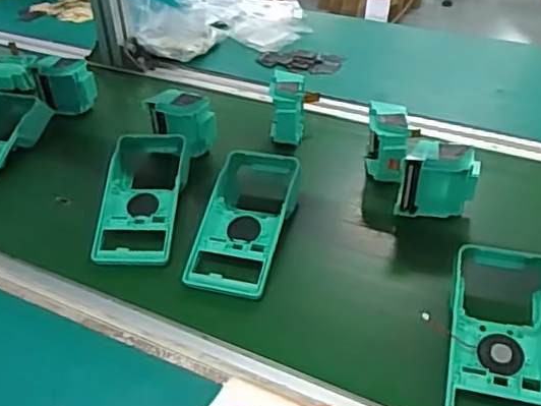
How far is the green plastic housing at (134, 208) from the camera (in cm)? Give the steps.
Edges: (156, 134), (128, 266)
Real span ~ 14.8 cm
Apparent span = sqrt((156 - 128)**2 + (266 - 134)**2) = 135 px
Focal length ~ 620 px
Distance = focal length * real span / apparent span = 620 * 14.8 / 135 = 68.0 cm
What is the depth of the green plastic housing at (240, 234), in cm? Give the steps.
Edges: (271, 153), (218, 293)
Real span ~ 15.3 cm
Apparent span = sqrt((271 - 218)**2 + (293 - 153)**2) = 150 px
Distance = focal length * real span / apparent span = 620 * 15.3 / 150 = 63.2 cm
